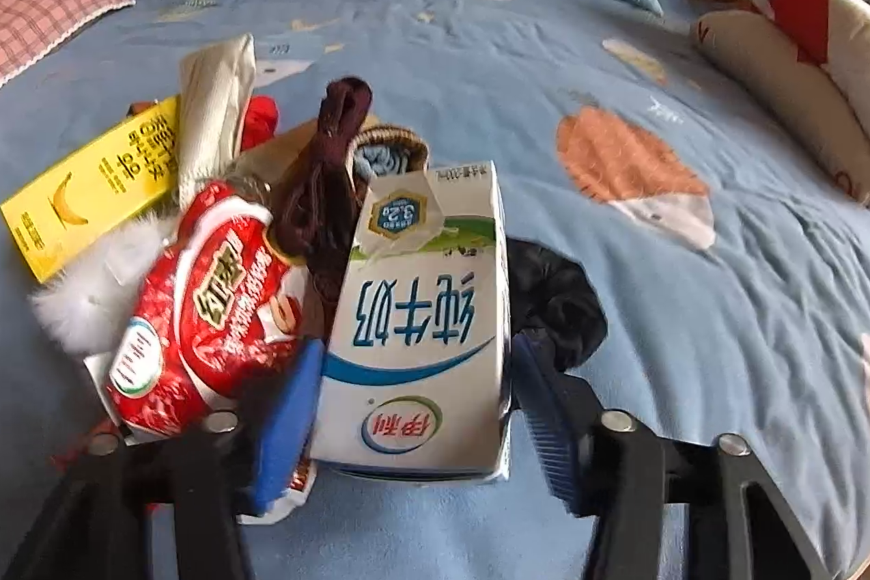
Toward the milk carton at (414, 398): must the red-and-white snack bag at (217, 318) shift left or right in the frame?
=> Right.
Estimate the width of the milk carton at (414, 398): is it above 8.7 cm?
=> Nope.
